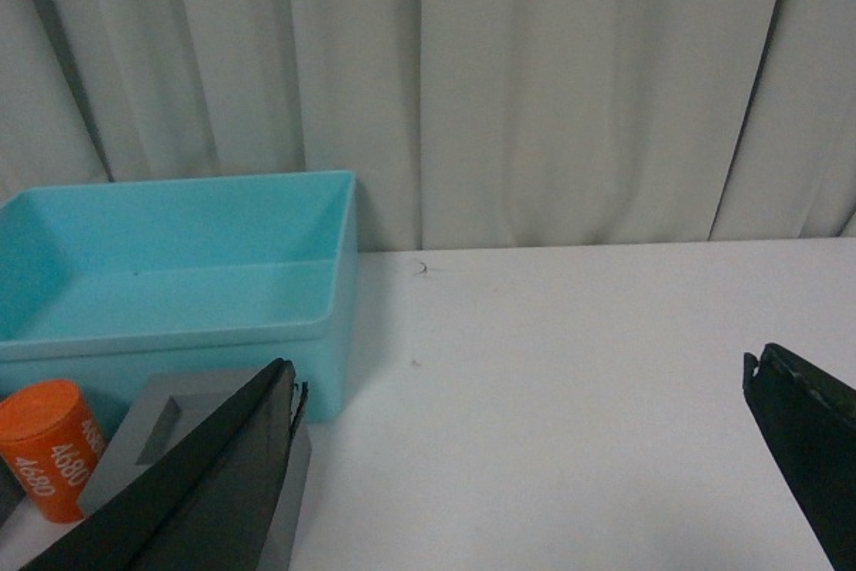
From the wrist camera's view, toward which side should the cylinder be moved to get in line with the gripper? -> Right.
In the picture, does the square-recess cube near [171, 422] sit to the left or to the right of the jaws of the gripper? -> Left.
